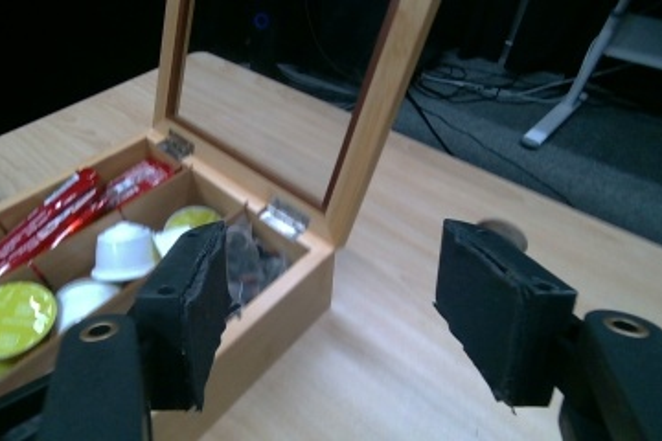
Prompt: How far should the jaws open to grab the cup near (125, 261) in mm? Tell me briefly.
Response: That'd be about 41 millimetres.

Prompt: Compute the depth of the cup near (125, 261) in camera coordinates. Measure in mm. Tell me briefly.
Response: 285 millimetres.

